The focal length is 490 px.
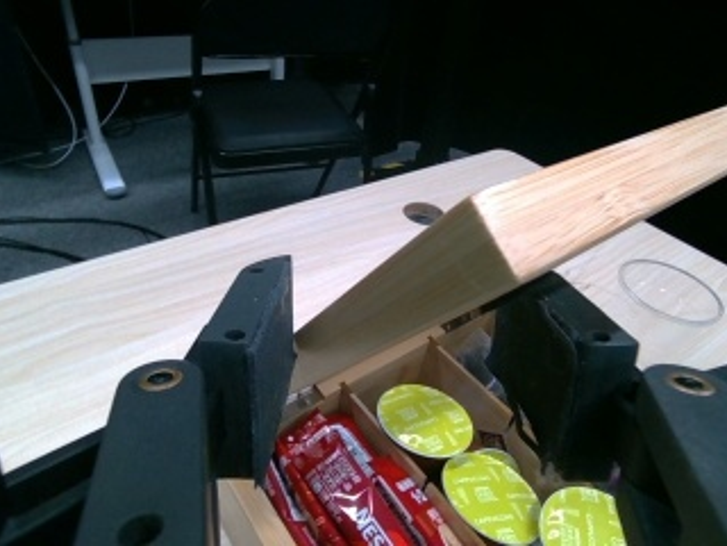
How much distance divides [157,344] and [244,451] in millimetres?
332

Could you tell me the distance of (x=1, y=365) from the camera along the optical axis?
347mm

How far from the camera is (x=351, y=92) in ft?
8.146

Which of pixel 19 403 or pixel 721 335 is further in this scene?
pixel 721 335

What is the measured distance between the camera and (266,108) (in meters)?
1.309

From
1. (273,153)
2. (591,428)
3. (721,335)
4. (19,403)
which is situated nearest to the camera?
(591,428)

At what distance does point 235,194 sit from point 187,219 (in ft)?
0.689

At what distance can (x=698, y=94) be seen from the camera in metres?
1.227

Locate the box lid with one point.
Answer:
[555,214]

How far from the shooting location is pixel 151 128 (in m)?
2.117

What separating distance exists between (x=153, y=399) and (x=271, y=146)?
117.7 centimetres

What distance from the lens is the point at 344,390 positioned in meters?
0.276

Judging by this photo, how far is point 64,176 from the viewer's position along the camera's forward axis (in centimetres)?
173.0

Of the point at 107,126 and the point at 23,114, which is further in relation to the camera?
the point at 107,126

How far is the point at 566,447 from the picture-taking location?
0.257 ft

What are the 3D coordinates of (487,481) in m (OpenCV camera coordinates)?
(0.063, 0.105, 0.250)

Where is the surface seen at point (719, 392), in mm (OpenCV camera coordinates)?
(48, 16, 67)

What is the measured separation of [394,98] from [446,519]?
6.143 feet
